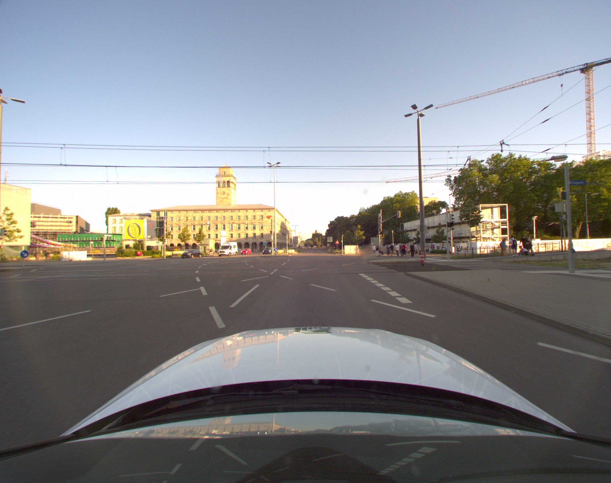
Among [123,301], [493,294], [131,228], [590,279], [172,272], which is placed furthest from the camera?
[131,228]

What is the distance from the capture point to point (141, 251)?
46952mm

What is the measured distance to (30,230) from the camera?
44240mm

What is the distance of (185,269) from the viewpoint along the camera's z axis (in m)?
15.2

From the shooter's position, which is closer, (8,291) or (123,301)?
(123,301)

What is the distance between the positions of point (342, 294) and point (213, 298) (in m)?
3.66

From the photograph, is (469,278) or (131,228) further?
(131,228)

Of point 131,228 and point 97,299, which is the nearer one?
point 97,299

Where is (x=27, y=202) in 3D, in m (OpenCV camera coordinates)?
(-54.14, -7.11, 43.86)

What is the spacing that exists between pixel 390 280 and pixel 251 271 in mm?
7796

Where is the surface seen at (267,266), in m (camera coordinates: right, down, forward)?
(-3.05, 1.88, 16.42)

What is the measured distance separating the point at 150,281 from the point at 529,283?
13.9m

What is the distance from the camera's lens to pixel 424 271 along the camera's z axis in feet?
38.0

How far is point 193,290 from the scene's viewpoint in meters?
7.66

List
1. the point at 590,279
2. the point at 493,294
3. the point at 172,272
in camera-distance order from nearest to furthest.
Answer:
the point at 493,294 < the point at 590,279 < the point at 172,272

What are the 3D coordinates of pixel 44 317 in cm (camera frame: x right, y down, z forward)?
(-581, 167, 501)

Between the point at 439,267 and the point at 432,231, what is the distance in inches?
1920

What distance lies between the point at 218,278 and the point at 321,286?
17.1ft

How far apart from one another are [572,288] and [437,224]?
53.7m

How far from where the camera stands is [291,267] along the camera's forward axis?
15381 millimetres

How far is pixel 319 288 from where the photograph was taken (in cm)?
762

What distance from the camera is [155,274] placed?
486 inches

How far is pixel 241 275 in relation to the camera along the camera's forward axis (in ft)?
37.5
